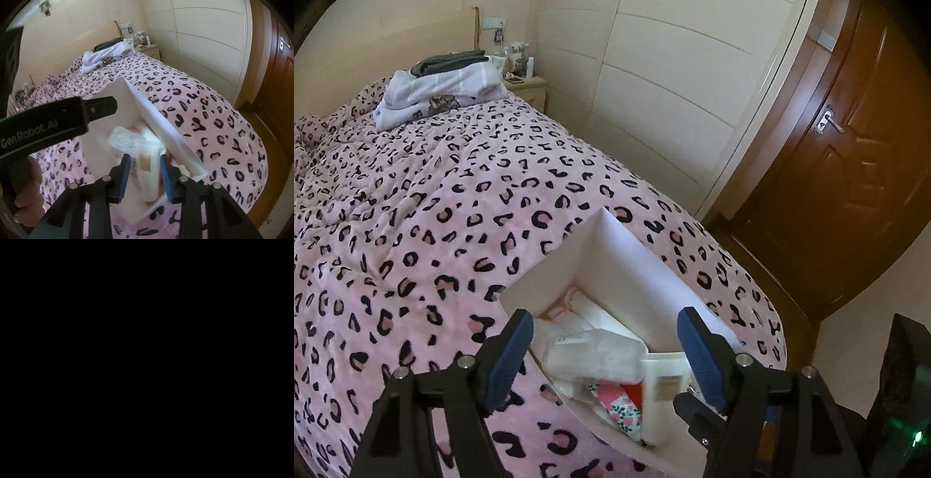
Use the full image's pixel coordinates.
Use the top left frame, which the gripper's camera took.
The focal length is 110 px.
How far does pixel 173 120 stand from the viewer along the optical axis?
1.076 feet

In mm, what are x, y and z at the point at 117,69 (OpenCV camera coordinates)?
(-189, -396, 694)

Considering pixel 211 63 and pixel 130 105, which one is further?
pixel 211 63

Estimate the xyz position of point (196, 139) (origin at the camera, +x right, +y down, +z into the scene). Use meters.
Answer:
(0.143, 0.034, 0.286)

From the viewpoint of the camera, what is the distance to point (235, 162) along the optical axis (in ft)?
0.737

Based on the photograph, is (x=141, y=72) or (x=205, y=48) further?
(x=205, y=48)

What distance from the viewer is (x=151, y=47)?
1.341m

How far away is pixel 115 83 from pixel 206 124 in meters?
0.272

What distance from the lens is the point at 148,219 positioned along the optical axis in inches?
7.67

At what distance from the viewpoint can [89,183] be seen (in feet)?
0.871

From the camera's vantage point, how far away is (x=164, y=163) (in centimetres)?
10.3

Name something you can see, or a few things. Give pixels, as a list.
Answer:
- white tube [149, 175]
- container [126, 141]

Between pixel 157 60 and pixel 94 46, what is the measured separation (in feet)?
4.050

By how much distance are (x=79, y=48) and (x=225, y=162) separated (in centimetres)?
197.0

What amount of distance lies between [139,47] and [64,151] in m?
1.676

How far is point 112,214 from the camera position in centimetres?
20.9

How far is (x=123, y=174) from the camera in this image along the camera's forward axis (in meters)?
0.088

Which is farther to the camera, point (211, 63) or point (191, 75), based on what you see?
point (191, 75)
